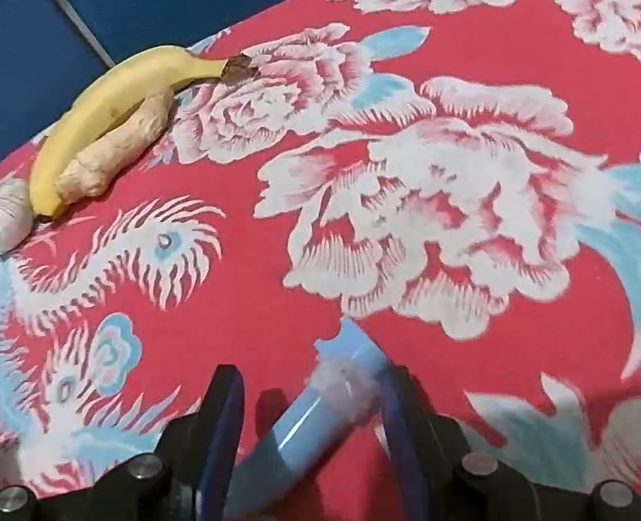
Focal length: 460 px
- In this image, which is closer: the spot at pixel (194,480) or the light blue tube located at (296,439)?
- The spot at pixel (194,480) is closer.
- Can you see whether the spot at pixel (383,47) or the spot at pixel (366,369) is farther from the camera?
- That would be the spot at pixel (383,47).
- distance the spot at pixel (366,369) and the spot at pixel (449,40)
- The distance is about 0.171 meters.
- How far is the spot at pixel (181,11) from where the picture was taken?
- It's 0.442 meters away.
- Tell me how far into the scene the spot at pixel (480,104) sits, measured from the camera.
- Estimated at 0.176 meters.
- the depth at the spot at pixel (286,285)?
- 0.163 meters, roughly.
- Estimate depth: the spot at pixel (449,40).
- Maybe 0.207 meters.
